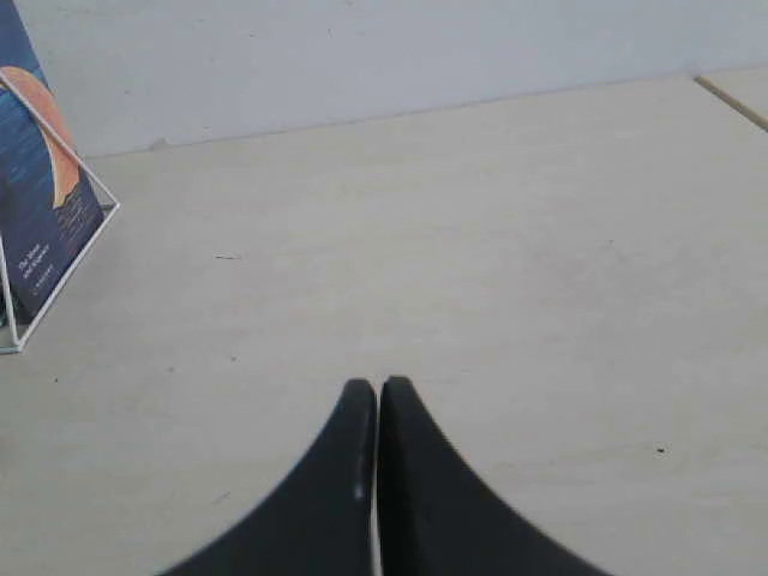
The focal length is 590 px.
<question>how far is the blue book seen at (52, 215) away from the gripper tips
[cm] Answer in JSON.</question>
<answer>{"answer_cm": 43.0}</answer>
